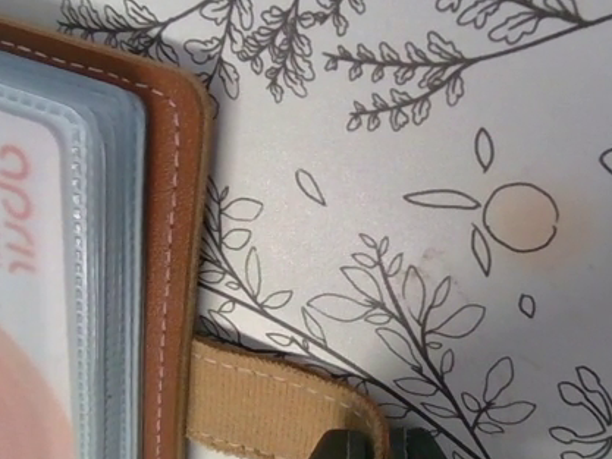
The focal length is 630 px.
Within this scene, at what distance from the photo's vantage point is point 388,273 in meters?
0.084

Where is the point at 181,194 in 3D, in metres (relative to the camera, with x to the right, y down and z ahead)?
(-0.017, -0.005, 0.088)

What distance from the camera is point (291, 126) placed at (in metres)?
0.083

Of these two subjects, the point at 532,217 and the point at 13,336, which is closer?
the point at 532,217

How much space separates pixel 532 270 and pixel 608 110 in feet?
0.069

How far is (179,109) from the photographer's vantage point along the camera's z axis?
0.084 m

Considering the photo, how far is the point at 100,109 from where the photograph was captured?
8.0 cm

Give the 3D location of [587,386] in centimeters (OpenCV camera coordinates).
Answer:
(3.6, 2.0, 7.7)

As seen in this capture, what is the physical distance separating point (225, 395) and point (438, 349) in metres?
0.037

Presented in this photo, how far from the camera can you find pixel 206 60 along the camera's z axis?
85 millimetres

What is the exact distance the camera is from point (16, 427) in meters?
0.103

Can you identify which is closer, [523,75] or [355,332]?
[523,75]

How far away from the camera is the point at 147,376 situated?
10.0cm

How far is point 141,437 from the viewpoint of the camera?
105 millimetres

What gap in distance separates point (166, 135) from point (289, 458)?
0.179ft

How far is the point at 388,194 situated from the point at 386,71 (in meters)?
0.015

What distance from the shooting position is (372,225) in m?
0.083

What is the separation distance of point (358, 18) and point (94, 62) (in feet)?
0.119

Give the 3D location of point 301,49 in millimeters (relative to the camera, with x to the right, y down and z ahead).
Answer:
(0, -22, 78)
